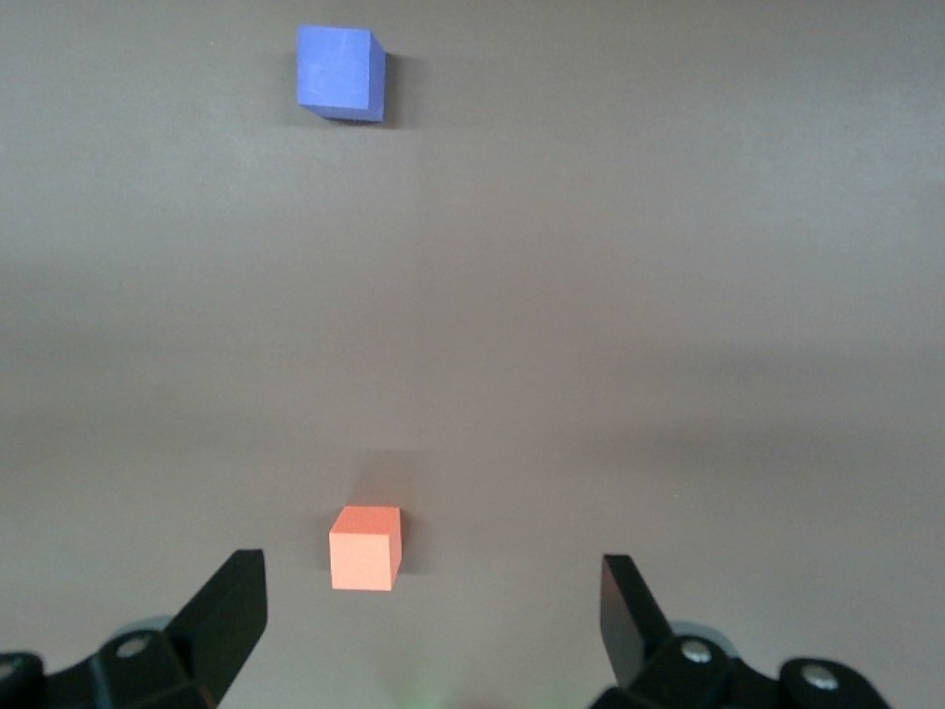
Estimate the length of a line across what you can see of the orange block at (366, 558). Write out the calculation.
Actual size ≈ 8.4 cm
Edges: (366, 505), (366, 590)
Apparent size = 590 - 505 = 85 px
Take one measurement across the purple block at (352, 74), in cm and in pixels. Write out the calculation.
Actual size ≈ 7.6 cm
Edges: (297, 74), (386, 74)
Apparent size = 386 - 297 = 89 px
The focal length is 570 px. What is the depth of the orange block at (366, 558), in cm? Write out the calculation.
Distance = focal length × actual size / apparent size = 570 × 8.4 / 85 = 56.3 cm
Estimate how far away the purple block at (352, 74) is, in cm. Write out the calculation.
Distance = focal length × actual size / apparent size = 570 × 7.6 / 89 = 48.7 cm
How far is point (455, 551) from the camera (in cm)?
62.4
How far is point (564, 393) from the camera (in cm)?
57.7
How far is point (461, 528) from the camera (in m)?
0.617
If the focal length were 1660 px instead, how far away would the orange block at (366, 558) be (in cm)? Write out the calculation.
Distance = focal length × actual size / apparent size = 1660 × 8.4 / 85 = 164.0 cm
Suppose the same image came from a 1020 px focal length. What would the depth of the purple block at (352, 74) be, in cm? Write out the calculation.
Distance = focal length × actual size / apparent size = 1020 × 7.6 / 89 = 87.1 cm
